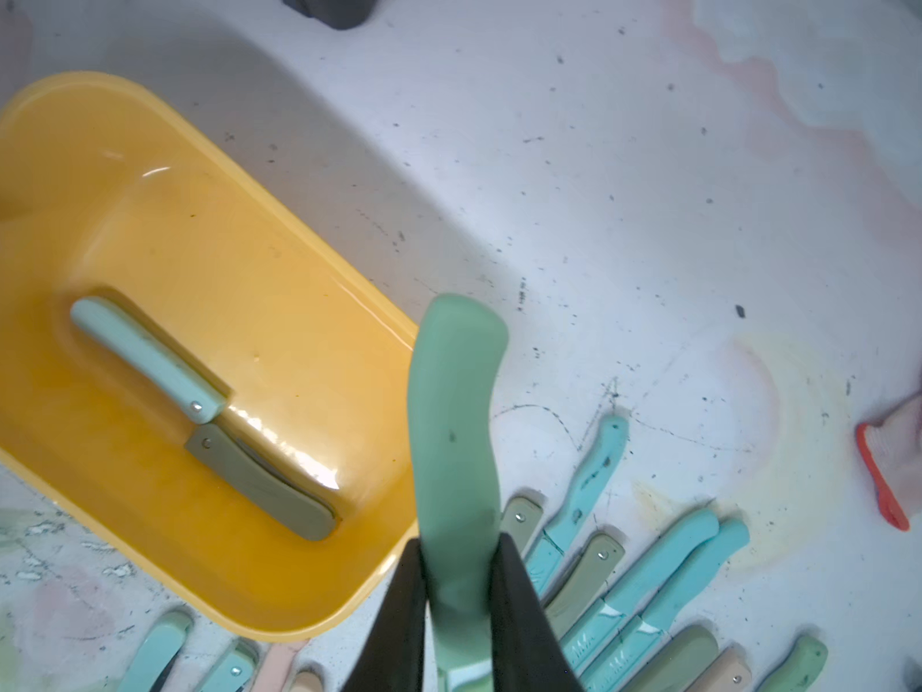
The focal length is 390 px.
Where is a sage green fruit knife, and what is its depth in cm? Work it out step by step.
Position in the image: (455, 420)
Endpoints: (415, 491), (500, 494)
Span in the image = sqrt((500 - 415)^2 + (494 - 491)^2) = 85 px
Real span ≈ 1.8 cm
Distance from the camera = focal length * real span / span in the image = 390 * 1.8 / 85 = 8.3 cm
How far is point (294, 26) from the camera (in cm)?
22.1
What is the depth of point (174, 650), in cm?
24.8
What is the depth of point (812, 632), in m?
0.269
